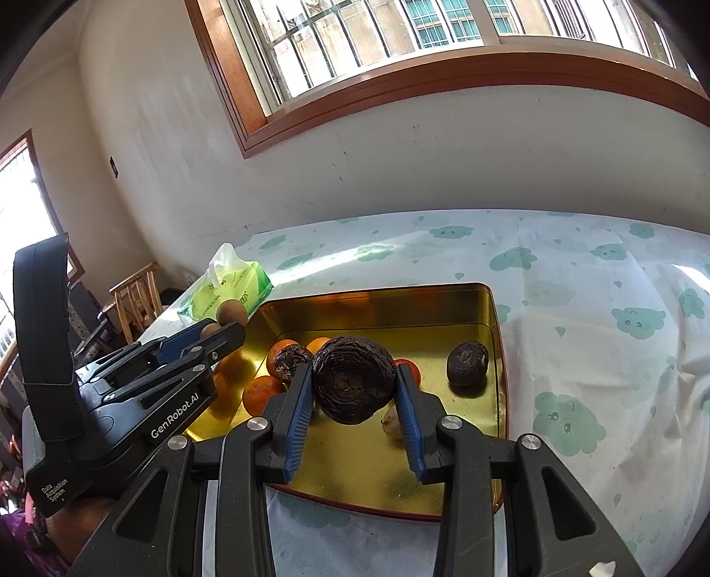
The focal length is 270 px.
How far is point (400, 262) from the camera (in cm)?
36.4
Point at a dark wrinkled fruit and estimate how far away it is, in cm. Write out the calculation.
Location: (353, 369)
Edges: (354, 336), (354, 424)
Span in pixels = 424 - 336 = 88 px
True span: about 3.8 cm
Distance = focal length * true span / span in pixels = 270 * 3.8 / 88 = 11.7 cm
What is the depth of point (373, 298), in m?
0.252
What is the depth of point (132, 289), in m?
1.006
